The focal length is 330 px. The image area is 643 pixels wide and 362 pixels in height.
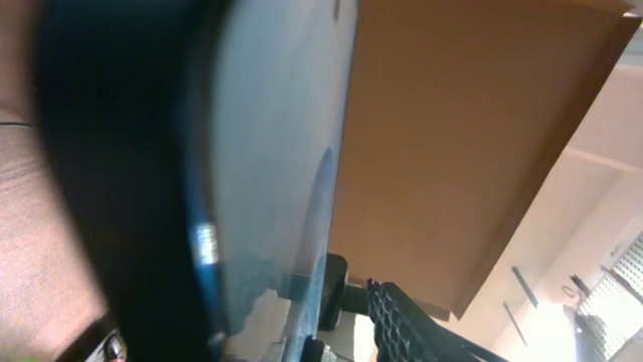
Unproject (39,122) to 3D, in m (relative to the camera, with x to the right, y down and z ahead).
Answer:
(-0.282, -0.060, 0.323)

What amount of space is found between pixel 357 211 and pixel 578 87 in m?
0.571

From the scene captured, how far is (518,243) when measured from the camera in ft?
8.381

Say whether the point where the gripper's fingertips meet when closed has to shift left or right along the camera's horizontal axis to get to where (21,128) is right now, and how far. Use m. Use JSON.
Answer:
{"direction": "left", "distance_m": 0.285}

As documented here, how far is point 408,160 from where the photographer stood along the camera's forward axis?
0.812 metres

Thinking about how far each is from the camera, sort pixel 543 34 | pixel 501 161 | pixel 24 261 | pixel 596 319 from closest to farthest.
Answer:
pixel 24 261 < pixel 543 34 < pixel 501 161 < pixel 596 319

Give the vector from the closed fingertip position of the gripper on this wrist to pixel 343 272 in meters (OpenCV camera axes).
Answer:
(0.014, 0.021, 0.102)

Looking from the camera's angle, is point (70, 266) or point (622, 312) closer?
point (70, 266)

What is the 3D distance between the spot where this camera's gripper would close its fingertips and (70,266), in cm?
47.9

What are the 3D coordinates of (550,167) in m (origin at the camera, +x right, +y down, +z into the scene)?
(0.533, -0.034, 0.754)

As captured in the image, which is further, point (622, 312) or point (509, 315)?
point (509, 315)

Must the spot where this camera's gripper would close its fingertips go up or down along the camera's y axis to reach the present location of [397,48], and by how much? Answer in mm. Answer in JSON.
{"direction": "up", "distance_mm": 332}

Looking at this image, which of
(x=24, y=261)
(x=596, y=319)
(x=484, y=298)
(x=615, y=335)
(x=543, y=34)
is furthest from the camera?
(x=484, y=298)

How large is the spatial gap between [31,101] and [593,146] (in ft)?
9.376

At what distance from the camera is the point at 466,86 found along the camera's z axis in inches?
28.80

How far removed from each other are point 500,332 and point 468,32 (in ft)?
9.826

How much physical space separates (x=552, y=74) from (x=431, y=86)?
0.251m

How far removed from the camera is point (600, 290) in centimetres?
193.0

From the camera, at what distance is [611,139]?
216.5cm

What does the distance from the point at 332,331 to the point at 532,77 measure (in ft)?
2.493

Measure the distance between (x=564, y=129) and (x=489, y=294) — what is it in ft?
8.068

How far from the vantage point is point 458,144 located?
2.553ft

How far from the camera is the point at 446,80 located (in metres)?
0.733

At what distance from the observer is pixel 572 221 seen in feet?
7.932

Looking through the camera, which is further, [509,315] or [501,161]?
[509,315]

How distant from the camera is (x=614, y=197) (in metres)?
2.272

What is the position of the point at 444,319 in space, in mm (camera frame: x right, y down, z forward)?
(367, 411, 970)
